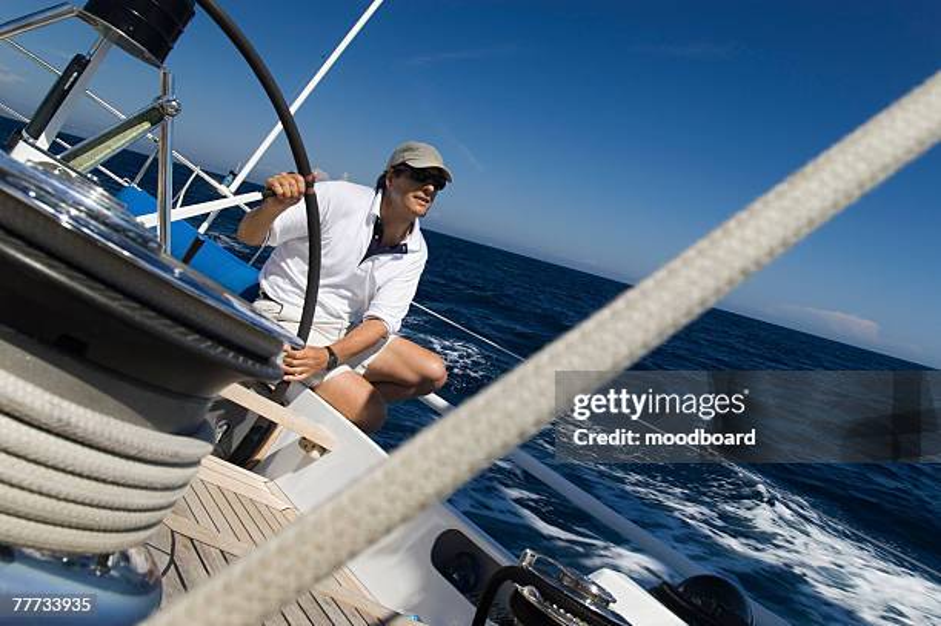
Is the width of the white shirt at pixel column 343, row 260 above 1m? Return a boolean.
false

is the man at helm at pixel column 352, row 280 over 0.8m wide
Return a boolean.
false

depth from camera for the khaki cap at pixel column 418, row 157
3.51m

